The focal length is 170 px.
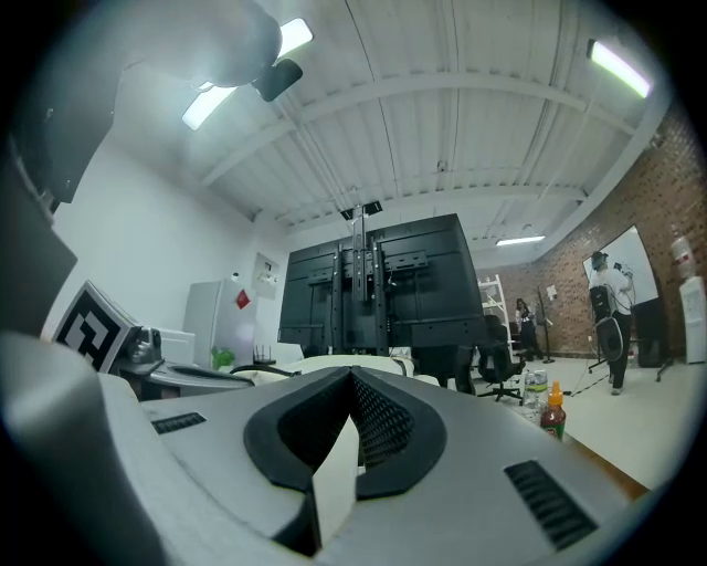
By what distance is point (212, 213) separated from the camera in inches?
65.47

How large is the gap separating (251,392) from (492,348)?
2517 mm

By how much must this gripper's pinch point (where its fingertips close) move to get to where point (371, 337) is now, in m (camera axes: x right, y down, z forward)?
(0.085, 0.206, 0.670)

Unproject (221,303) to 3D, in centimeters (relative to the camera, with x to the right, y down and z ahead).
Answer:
(-115.8, 17.0, 121.0)

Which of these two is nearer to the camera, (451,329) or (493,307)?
(451,329)

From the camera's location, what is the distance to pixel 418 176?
1.922 m

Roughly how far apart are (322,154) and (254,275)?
176.6 cm

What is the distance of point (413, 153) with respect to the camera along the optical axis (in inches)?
63.18

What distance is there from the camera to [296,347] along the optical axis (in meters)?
2.649

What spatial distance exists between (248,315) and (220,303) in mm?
351

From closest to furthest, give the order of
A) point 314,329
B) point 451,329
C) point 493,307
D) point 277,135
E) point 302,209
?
point 451,329 < point 314,329 < point 277,135 < point 302,209 < point 493,307

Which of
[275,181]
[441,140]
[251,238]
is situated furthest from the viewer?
[251,238]

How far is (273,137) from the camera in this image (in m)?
1.199

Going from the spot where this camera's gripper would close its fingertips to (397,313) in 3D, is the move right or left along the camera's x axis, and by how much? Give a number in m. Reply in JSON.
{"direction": "right", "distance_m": 0.211}

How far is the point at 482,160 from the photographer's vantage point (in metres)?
1.545

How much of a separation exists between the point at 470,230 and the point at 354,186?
262.5 cm

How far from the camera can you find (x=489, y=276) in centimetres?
350.0

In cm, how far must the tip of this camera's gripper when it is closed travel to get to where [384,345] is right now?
59.8

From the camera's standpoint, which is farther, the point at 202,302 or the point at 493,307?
the point at 493,307

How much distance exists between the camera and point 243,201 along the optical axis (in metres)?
2.136

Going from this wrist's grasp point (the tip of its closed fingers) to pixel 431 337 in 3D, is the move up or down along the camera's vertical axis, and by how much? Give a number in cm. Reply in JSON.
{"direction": "down", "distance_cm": 18.6}

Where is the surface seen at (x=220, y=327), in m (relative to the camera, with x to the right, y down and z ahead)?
(-1.147, 0.374, 1.165)

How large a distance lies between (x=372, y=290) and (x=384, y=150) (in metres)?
1.755

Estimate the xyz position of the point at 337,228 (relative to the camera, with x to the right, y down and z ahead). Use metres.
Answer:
(-0.334, -1.032, 2.999)

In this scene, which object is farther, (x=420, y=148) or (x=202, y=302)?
(x=420, y=148)

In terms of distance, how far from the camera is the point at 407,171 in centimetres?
187.2

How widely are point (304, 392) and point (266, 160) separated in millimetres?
2413
